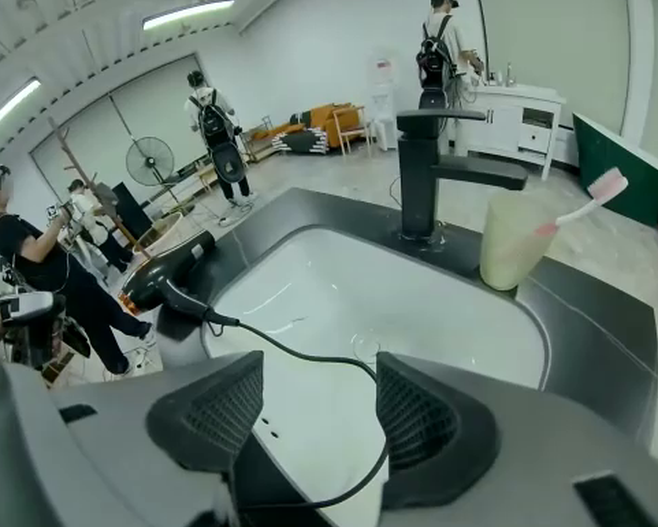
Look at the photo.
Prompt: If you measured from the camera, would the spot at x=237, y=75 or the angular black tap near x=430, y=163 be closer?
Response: Between the spot at x=237, y=75 and the angular black tap near x=430, y=163, the one that comes first in depth is the angular black tap near x=430, y=163.

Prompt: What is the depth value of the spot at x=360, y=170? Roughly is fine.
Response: Seen from the camera, the spot at x=360, y=170 lies at a depth of 7 ft.

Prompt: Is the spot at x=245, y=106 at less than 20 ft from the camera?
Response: Yes

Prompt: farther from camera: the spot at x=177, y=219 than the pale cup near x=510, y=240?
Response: Yes

